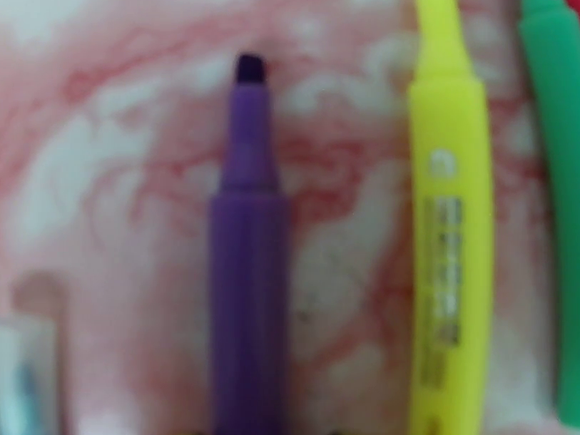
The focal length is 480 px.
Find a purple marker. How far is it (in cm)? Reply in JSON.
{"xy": [250, 206], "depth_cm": 8.1}
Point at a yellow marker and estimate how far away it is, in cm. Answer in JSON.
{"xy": [447, 100], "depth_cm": 7.9}
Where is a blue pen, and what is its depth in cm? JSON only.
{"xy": [22, 341], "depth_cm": 9.0}
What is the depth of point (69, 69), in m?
0.093
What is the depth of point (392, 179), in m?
0.092
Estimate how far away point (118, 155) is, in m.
0.093
